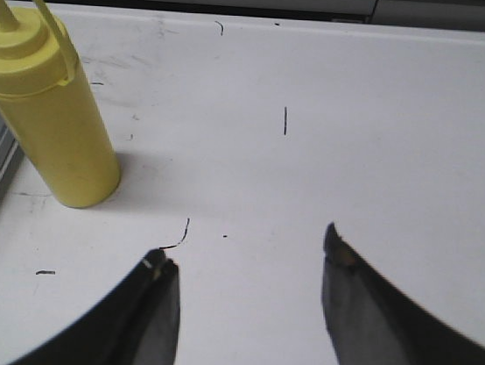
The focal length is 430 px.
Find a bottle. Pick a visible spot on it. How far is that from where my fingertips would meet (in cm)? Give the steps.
Where the fingertips would meet: at (250, 277), depth ≈ 11.7 cm
Bottle: at (21, 54), depth ≈ 25.6 cm
Ahead = object depth - fingertip depth = 25.6 - 11.7 = 13.9 cm
Right of the fingertips ≈ -13.1 cm
Down from the fingertips ≈ -9.3 cm
Total distance = √(ahead² + right² + down²) = √(13.9² + (-13.1)² + (-9.3)²) = 21.2 cm
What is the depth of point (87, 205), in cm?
38.2
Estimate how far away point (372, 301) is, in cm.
8.2
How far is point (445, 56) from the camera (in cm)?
50.8
